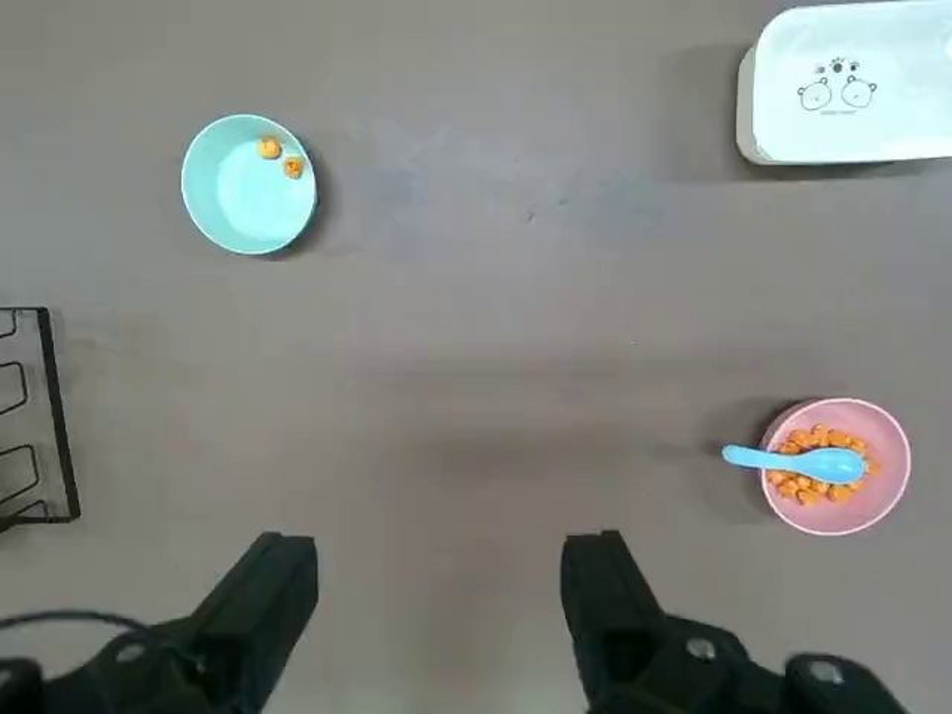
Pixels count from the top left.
I'd like to know the width of the small round pale mint-green bowl @ (240, 194). Round it.
Answer:
0.12 m
So how far away from us is the small light-blue plastic spoon @ (787, 461) in this picture? Round it.
Answer:
0.53 m
distance camera the small round pale mint-green bowl @ (240, 194)
Round it.
Answer:
0.54 m
What's the camera's distance to the small round salmon-pink bowl @ (878, 484)? Round it.
Answer:
0.55 m
What is the direct line distance between the small light-blue plastic spoon @ (787, 461) and the small round pale mint-green bowl @ (240, 194)? Round it.
Answer:
0.57 m
